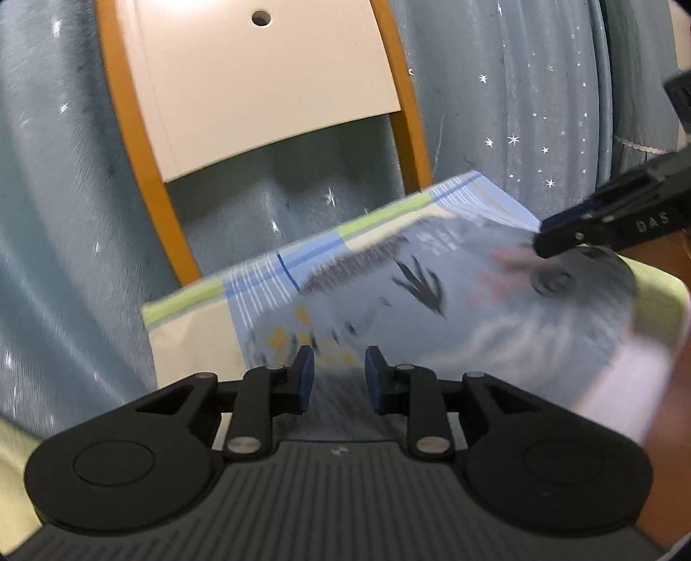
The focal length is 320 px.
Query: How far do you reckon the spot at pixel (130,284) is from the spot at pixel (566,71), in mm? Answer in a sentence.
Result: As the crow flies, the spot at pixel (130,284) to the spot at pixel (566,71) is 1266 mm.
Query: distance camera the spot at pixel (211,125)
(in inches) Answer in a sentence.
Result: The spot at pixel (211,125) appears at a camera distance of 12.1 in.
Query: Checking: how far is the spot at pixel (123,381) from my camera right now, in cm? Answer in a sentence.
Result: From where the picture was taken, the spot at pixel (123,381) is about 38.8 cm away.
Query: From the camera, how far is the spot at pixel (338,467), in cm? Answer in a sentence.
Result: Measured from the camera, the spot at pixel (338,467) is 5.4 cm away.
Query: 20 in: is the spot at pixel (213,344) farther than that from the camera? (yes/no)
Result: no
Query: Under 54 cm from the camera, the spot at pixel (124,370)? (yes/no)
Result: yes
